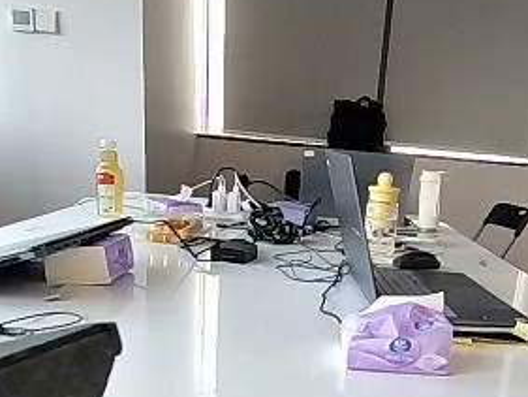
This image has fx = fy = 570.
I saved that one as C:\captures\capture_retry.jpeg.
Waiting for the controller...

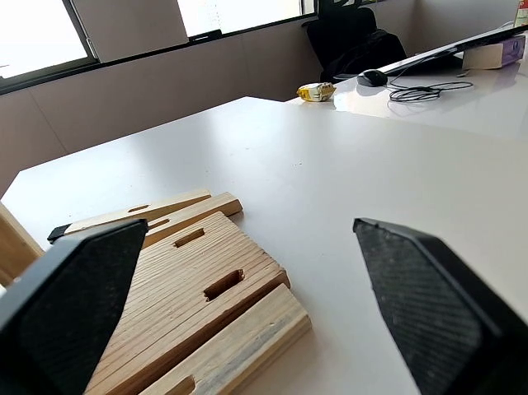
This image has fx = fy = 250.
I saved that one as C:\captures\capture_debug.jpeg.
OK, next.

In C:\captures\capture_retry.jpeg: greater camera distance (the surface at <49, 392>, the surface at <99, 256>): The surface at <99, 256>
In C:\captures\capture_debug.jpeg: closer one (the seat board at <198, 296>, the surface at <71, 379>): The surface at <71, 379>
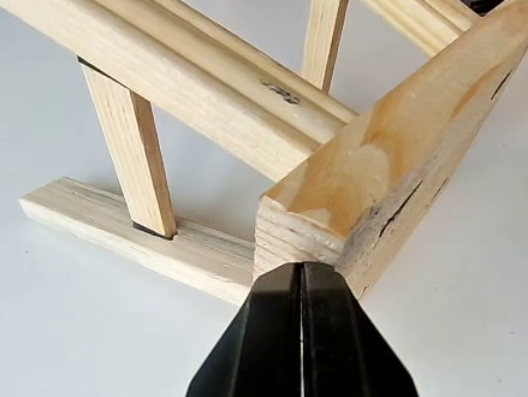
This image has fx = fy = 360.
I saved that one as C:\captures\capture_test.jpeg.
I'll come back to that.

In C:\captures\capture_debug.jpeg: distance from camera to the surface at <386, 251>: 7.6 cm
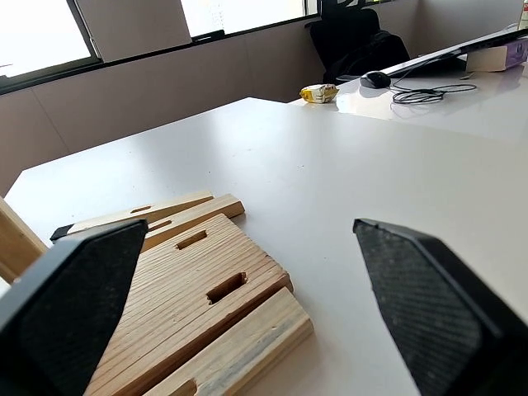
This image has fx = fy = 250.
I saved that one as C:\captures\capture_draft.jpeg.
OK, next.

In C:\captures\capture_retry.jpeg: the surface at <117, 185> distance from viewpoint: 151.1 cm
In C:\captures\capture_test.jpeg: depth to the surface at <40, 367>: 18.0 cm
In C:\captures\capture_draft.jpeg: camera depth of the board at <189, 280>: 22.9 cm
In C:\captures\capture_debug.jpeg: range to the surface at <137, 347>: 18.4 cm
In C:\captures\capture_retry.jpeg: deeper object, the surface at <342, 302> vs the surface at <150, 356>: The surface at <342, 302>
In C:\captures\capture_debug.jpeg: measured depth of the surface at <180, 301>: 21.0 cm
